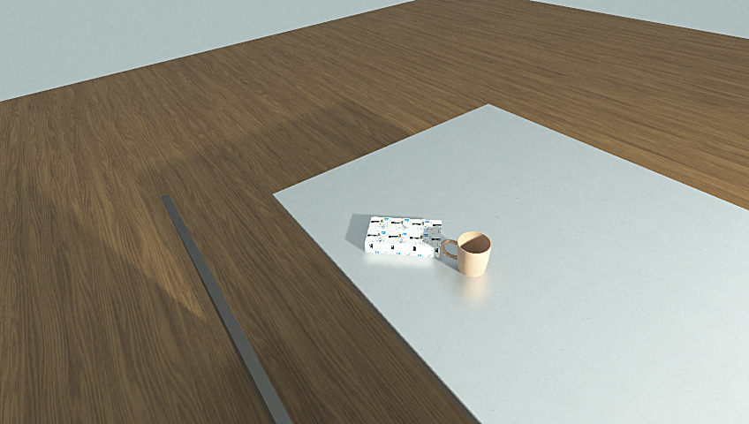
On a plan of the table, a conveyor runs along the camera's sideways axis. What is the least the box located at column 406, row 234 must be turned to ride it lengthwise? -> about 9 deg
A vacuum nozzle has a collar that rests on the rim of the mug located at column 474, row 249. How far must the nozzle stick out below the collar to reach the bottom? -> about 8 cm
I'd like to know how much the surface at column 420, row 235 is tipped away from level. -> about 0 deg
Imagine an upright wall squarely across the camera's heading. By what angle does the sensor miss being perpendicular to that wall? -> about 51 deg
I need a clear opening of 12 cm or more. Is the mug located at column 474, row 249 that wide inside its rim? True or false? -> false
